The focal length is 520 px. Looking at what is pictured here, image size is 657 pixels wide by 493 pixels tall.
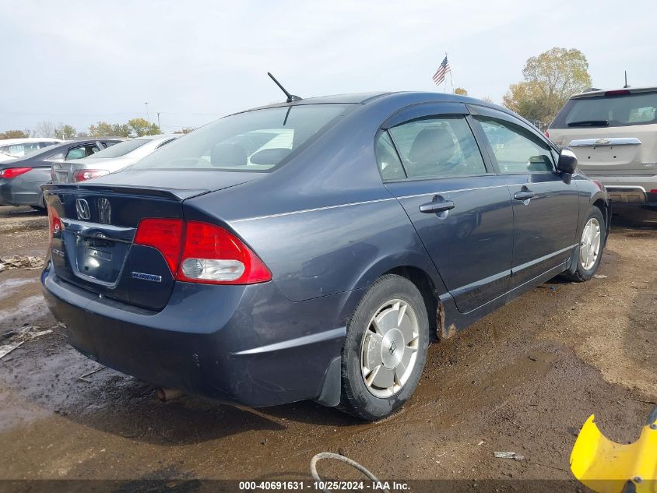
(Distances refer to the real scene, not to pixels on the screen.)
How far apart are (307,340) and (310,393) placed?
27 centimetres

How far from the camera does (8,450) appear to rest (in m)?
2.45

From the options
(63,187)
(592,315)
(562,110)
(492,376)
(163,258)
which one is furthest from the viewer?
(562,110)

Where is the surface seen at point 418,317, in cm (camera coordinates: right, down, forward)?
(48, 37, 275)

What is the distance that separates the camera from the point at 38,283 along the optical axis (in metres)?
5.32

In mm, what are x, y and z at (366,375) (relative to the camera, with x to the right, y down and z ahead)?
(180, 617, 2488)

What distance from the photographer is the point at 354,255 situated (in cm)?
229

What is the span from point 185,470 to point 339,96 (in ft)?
7.19

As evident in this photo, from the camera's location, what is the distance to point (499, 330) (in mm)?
3792

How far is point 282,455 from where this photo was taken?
7.81 feet

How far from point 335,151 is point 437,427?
143cm

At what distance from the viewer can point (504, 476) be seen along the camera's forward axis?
7.15 ft

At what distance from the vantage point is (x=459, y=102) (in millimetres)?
3381

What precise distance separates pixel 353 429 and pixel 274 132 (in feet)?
5.18

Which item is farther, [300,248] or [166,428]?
[166,428]

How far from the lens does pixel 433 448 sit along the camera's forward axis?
94.1 inches

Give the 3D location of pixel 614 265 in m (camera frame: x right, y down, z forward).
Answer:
(2.99, 0.20, 5.44)

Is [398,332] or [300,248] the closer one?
[300,248]

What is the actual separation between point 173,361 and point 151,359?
0.12 metres

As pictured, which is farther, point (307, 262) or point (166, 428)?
point (166, 428)

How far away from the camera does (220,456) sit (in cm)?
237

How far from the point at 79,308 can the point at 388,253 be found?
143 centimetres

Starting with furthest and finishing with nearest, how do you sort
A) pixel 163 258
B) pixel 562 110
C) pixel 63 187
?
1. pixel 562 110
2. pixel 63 187
3. pixel 163 258
